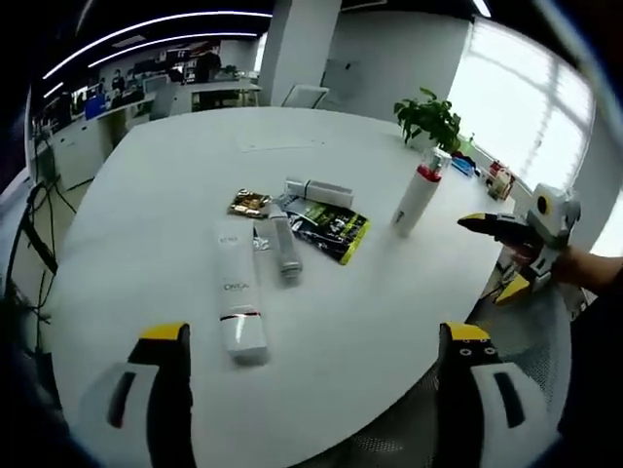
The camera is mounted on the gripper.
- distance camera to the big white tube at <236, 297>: 184 mm.
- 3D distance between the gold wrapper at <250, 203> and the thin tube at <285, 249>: 134 mm.
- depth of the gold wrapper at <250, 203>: 331 mm.
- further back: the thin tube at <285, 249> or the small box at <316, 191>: The small box.
